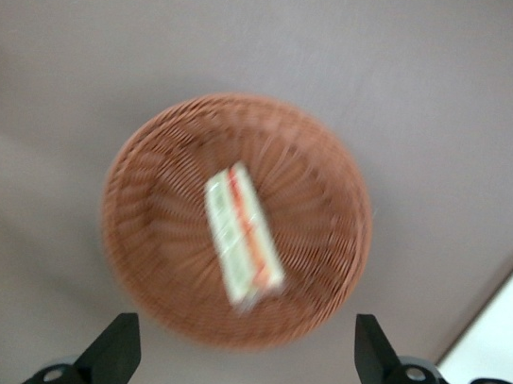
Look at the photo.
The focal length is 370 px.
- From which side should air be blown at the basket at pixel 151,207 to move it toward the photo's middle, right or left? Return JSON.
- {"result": "left"}
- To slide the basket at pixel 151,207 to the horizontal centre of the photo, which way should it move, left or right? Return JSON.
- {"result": "right"}
